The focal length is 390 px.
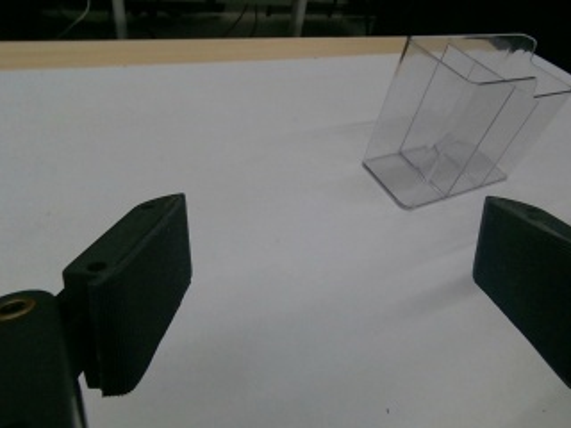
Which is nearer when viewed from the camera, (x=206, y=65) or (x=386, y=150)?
(x=386, y=150)

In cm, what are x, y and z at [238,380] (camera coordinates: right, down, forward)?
(-2.2, 7.8, 18.1)

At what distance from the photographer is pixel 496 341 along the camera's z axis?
0.703ft

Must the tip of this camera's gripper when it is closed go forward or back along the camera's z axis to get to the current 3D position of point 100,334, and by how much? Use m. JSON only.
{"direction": "back", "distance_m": 0.048}

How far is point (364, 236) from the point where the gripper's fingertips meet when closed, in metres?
0.149

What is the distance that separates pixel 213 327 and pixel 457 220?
193mm

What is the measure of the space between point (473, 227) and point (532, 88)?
101 mm

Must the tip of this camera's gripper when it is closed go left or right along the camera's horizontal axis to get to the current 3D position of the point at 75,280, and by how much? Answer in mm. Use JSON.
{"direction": "left", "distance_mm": 50}

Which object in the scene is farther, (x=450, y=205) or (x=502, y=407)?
(x=450, y=205)

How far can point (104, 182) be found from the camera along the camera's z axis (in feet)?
0.839

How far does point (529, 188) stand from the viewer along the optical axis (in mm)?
326

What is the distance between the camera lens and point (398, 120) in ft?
0.862

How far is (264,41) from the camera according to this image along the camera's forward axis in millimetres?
492

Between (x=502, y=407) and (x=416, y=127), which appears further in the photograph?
(x=416, y=127)

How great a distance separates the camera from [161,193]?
10.12 inches

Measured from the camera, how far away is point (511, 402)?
191mm

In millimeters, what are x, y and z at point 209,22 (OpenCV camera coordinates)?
(-390, -994, 2023)

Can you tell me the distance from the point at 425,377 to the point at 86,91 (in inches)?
12.71

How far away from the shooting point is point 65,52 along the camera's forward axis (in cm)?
39.3

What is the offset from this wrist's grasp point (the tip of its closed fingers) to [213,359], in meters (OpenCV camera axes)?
(-0.050, 0.062, 0.074)

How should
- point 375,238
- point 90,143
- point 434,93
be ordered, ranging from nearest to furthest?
point 434,93 < point 375,238 < point 90,143

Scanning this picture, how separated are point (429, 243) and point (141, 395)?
19.4 cm

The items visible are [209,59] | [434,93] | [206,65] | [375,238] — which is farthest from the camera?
[209,59]

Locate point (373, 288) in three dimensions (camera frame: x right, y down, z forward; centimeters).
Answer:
(5.3, 4.4, 22.9)

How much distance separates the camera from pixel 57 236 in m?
0.222

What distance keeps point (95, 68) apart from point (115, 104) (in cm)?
6.2

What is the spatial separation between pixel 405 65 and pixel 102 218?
0.210 meters
